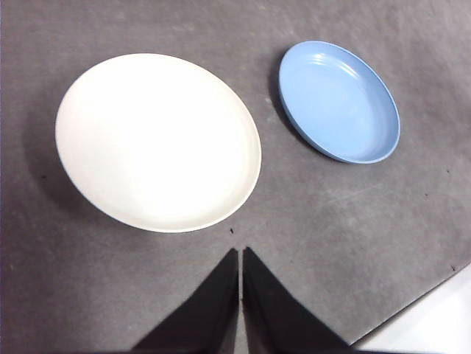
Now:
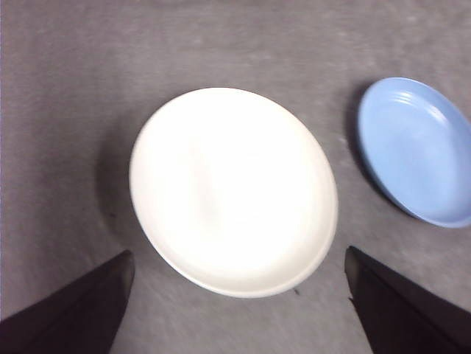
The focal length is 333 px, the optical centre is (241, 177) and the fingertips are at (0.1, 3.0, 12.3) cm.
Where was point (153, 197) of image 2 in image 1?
[82, 156]
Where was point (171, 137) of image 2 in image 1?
[98, 100]
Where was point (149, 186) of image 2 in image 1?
[78, 145]
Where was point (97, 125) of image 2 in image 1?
[22, 95]
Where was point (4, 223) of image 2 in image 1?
out of view
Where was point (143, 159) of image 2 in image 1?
[69, 119]
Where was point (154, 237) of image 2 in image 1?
[84, 189]
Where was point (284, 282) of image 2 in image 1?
[216, 218]
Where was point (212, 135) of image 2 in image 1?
[140, 98]
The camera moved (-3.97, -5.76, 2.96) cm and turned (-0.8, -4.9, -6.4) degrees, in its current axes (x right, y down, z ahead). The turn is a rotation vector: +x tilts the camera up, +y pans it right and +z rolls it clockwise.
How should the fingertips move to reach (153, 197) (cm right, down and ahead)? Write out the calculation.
Match in image 1: (82, 156)
Lens distortion: small
Without the rotation = (82, 156) rotated by (0.8, 4.9, 6.4) degrees = (119, 137)
Parallax in y = 137 - 197 = -60 px
Pixels from centre = 137 - 177 = -40 px
Depth = (focal length * move down - pixels from centre * move ahead) / parallax = (333 * (-5.76) - (-40) * 2.96) / (-60) = (-1918.08 - (-118.4)) / (-60) = -1799.68 / (-60) = 30.0 cm
Right of the camera = (x - centre x) * depth / focal length = (153 - 241) * 30.0 / 333 = -7.9 cm
Down from the camera = (y - centre y) * depth / focal length = (197 - 177) * 30.0 / 333 = 1.8 cm
From the fingertips = (right, down, depth) - fingertips = (-7.9, 1.8, 30.0) - (0.1, 3.0, 12.3) = (-8.0, -1.2, 17.7) cm
Would the fingertips close on that exact spot? no
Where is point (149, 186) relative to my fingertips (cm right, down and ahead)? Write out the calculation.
Match in image 1: (78, 145)
Lens distortion: small
Without the rotation = (78, 145) rotated by (0.8, 4.9, 6.4) degrees = (116, 126)
Parallax in y = 126 - 186 = -60 px
Pixels from centre = 126 - 177 = -51 px
Depth = (focal length * move down - pixels from centre * move ahead) / parallax = (333 * (-5.76) - (-51) * 2.96) / (-60) = (-1918.08 - (-150.96)) / (-60) = -1767.12 / (-60) = 29.5 cm
Right of the camera = (x - centre x) * depth / focal length = (149 - 241) * 29.5 / 333 = -8.2 cm
Down from the camera = (y - centre y) * depth / focal length = (186 - 177) * 29.5 / 333 = 0.8 cm
From the fingertips = (right, down, depth) - fingertips = (-8.2, 0.8, 29.5) - (0.1, 3.0, 12.3) = (-8.3, -2.2, 17.2) cm
Would the fingertips close on that exact spot? no
